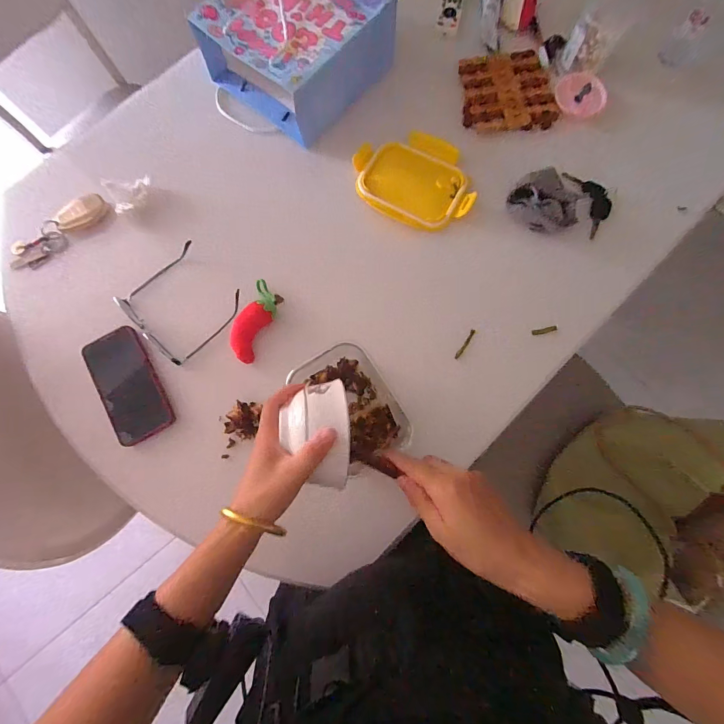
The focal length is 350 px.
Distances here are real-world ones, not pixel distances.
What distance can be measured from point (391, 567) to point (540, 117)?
0.74 meters

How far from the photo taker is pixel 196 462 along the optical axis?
1.613 feet

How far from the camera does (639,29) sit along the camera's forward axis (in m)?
0.65

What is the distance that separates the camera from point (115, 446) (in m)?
0.49

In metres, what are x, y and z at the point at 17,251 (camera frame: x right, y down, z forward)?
(-0.552, -0.177, 0.561)

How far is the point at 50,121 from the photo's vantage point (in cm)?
122.2

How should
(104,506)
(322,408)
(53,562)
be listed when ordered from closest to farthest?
(322,408) < (53,562) < (104,506)

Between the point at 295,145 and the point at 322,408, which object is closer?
the point at 322,408

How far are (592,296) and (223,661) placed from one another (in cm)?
62.0

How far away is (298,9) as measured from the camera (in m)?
0.54

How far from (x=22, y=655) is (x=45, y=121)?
1824 mm

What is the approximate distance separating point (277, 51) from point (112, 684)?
2.477 feet

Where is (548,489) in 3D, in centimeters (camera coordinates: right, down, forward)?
(40.6, 27.7, 76.2)

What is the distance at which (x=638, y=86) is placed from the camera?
0.63 meters

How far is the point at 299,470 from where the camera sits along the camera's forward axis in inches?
11.95

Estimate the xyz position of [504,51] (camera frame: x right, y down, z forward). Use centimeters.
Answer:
(25.5, -55.6, 62.5)

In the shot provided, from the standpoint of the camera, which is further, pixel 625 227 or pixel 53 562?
pixel 625 227

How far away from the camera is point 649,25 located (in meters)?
0.65

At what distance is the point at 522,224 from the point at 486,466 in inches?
21.35

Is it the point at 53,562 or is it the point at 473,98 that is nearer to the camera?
the point at 53,562

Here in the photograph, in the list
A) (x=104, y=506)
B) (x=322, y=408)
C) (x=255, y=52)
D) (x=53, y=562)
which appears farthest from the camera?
(x=104, y=506)

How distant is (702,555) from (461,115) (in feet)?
2.80

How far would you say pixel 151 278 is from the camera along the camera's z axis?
22.07 inches
